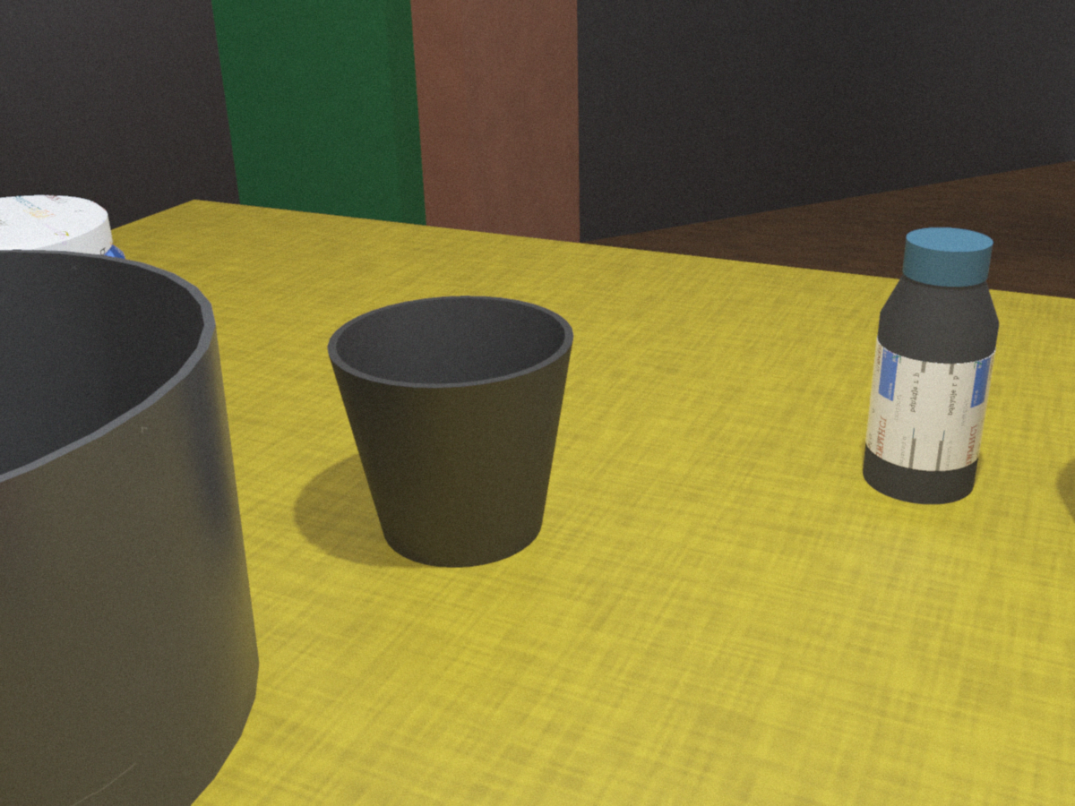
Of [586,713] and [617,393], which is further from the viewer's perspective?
[617,393]

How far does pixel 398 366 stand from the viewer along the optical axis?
1.423 feet

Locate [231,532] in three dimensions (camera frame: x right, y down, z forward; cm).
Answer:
(-8.6, 3.6, 31.6)

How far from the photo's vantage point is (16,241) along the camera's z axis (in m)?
0.41

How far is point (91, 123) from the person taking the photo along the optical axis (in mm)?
2717

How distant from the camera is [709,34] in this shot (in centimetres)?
333.8

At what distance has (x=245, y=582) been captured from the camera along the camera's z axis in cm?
33.6

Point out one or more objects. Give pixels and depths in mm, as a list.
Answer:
- bottle (933, 370): 412 mm

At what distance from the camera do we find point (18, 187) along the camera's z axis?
2702 mm

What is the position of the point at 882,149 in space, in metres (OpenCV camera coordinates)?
(1.158, -0.852, 3.778)

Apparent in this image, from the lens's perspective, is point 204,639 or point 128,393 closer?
point 204,639

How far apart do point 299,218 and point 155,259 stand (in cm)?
11.9

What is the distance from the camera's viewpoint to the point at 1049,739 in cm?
31.7

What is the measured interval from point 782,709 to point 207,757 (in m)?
0.16

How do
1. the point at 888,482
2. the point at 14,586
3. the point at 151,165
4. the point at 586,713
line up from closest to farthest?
the point at 14,586 → the point at 586,713 → the point at 888,482 → the point at 151,165

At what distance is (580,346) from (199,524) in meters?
0.33

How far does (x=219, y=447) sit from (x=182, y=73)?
270.7 centimetres

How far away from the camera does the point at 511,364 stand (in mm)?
436
